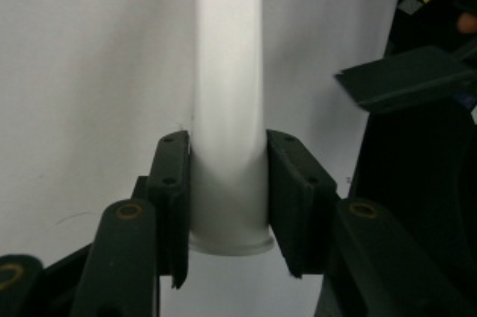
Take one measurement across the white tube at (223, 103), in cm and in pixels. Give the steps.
True span: about 1.7 cm
Edge pixels: (195, 104), (261, 103)
Span in the image = sqrt((261 - 195)^2 + (104 - 103)^2) = 66 px
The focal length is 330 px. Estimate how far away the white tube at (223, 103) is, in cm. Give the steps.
Distance from the camera = focal length * true span / span in the image = 330 * 1.7 / 66 = 8.5 cm
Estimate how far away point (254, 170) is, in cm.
8.0
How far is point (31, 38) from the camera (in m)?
0.147
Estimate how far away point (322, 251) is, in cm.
6.6
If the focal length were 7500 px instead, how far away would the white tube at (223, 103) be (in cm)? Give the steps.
Distance from the camera = focal length * true span / span in the image = 7500 * 1.7 / 66 = 193.2 cm
